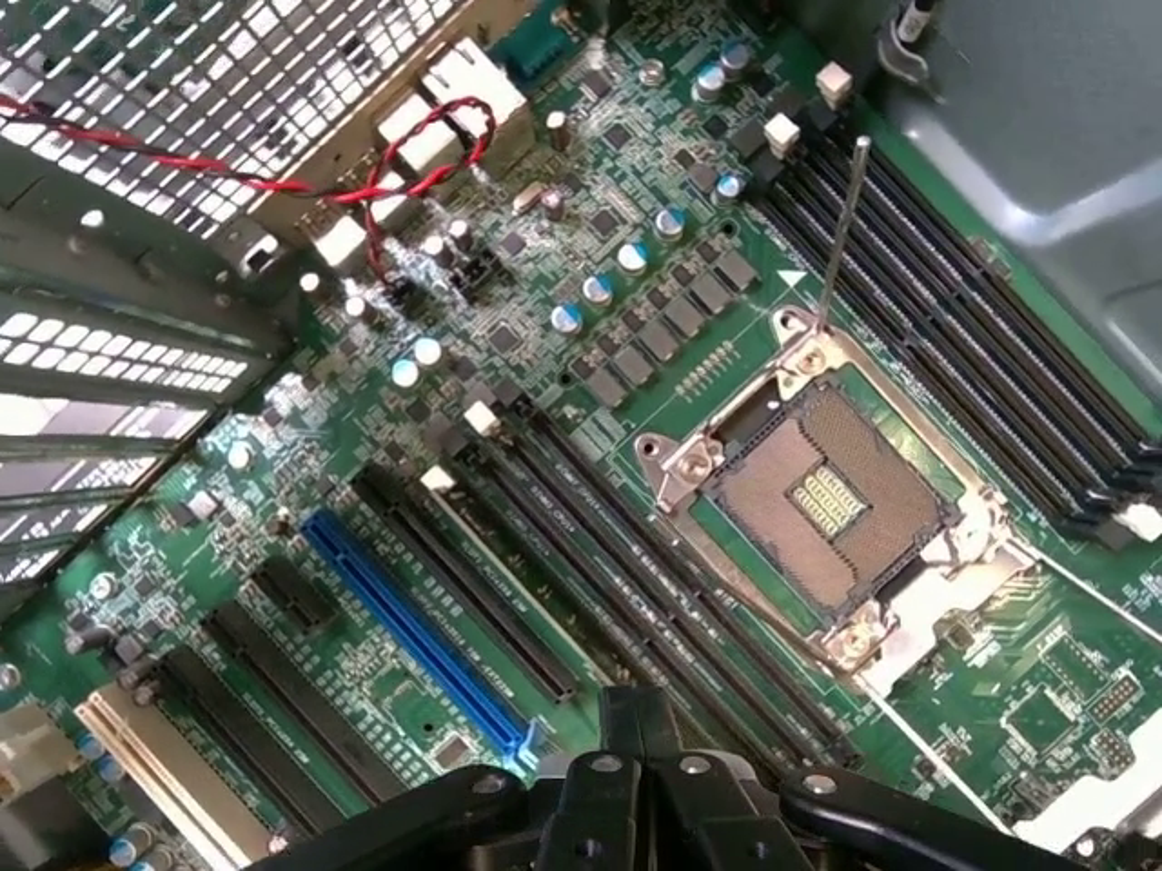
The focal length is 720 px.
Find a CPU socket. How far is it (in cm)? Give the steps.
Pixel: (836, 499)
Edge pixels: (730, 596), (929, 415)
Apparent span = sqrt((929 - 730)**2 + (596 - 415)**2) = 269 px
Real span ~ 8.0 cm
Distance from the camera = focal length * real span / apparent span = 720 * 8.0 / 269 = 21.4 cm
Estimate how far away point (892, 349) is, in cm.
21.2
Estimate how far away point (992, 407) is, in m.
0.211
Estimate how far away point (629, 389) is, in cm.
21.5
